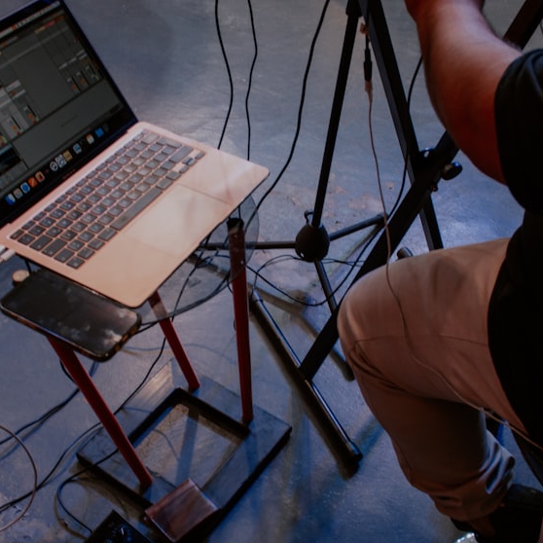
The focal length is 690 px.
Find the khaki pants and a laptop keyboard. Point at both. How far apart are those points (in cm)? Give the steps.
Khaki pants: at (433, 371), depth ≈ 93.3 cm
Laptop keyboard: at (106, 199), depth ≈ 106.3 cm
Difference across the image ≈ 53.8 cm
Depth difference = 106.3 − 93.3 = 13.0 cm
Straight-line distance = √(difference across the image² + depth difference²) = √(53.8² + 13.0²) = 55.3 cm
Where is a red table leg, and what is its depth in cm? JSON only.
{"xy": [100, 410], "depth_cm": 120.8}
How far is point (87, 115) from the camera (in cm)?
111.8
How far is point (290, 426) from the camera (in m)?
1.55
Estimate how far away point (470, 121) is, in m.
0.76
